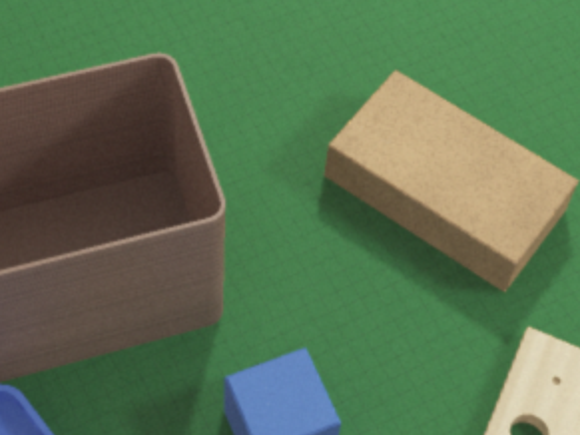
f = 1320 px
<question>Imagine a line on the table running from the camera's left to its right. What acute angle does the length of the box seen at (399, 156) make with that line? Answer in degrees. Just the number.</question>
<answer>36</answer>
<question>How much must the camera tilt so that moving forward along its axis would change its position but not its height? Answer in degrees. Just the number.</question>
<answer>59</answer>
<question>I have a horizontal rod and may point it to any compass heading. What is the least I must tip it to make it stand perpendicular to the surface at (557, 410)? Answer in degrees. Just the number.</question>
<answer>90</answer>
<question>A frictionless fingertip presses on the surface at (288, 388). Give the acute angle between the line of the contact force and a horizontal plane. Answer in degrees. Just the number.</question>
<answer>90</answer>
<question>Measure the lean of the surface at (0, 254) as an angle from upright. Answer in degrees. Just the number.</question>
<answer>90</answer>
